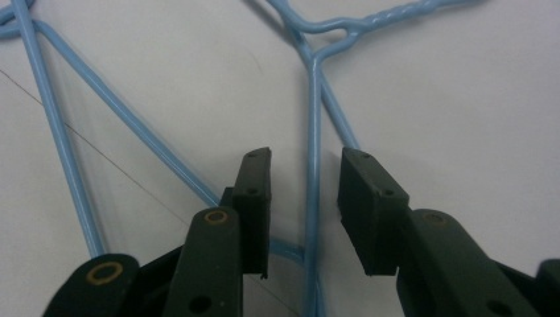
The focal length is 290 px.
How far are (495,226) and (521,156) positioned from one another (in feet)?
0.10

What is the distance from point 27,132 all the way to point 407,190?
153 mm

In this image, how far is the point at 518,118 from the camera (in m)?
0.12

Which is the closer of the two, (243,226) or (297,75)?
(243,226)

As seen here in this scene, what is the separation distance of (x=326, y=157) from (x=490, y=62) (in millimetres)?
79

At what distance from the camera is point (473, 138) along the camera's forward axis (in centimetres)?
11.4

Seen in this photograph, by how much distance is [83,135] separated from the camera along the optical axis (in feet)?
0.38

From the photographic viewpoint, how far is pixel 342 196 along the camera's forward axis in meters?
0.10

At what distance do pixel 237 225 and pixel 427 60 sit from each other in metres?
0.10

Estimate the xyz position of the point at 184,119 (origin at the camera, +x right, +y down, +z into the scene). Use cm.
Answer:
(-3.8, -1.5, 11.5)

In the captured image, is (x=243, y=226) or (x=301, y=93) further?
(x=301, y=93)

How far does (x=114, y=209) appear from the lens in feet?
0.36

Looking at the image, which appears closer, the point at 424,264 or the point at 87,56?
the point at 424,264

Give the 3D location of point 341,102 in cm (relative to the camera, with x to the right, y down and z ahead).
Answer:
(2.5, -2.2, 11.6)

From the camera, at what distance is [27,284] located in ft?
0.35

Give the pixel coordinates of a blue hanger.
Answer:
(313, 164)

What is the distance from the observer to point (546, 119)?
0.12 meters

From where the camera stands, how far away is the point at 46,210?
11.1 centimetres
